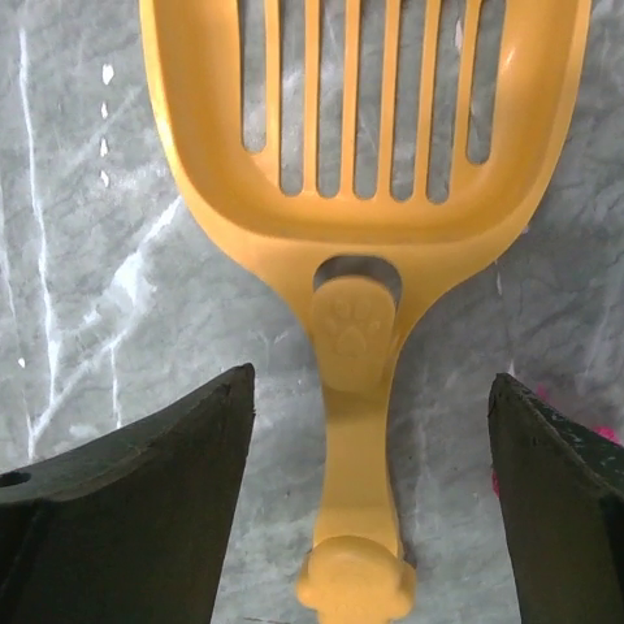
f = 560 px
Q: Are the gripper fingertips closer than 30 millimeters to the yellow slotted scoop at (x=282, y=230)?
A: no
